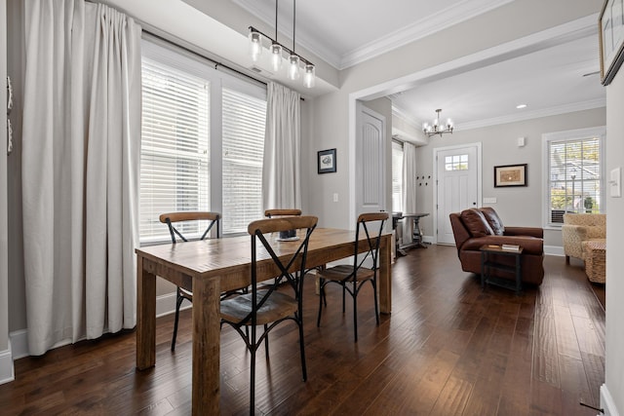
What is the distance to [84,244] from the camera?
2062mm

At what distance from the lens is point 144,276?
167 cm

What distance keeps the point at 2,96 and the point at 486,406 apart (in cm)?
303

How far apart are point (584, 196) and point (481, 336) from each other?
16.5 feet

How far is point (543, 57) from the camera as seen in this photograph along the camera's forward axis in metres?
3.57

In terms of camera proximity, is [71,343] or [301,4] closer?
[71,343]

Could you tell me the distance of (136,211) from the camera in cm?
230

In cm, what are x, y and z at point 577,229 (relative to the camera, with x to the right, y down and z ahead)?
(406, 33, 425)

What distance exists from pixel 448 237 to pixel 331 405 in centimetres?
618

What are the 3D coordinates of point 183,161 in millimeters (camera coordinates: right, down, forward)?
(-1291, -471, 2803)

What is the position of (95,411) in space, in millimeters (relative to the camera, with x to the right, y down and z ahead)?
(-1052, 988, 1351)

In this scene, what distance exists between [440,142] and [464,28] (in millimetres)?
4335

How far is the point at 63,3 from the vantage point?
195cm

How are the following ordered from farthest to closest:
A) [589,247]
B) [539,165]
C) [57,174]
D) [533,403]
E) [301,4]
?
[539,165] → [589,247] → [301,4] → [57,174] → [533,403]

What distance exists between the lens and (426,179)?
23.0 ft

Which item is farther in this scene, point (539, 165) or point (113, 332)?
point (539, 165)

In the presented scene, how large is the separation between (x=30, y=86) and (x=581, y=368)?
12.7 ft

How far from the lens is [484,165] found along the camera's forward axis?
6.18 meters

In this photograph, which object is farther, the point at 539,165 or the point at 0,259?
the point at 539,165

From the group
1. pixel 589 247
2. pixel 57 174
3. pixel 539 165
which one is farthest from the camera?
pixel 539 165

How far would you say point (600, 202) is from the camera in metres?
5.02

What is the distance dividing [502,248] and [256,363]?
2955 millimetres

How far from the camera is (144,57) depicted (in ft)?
8.24
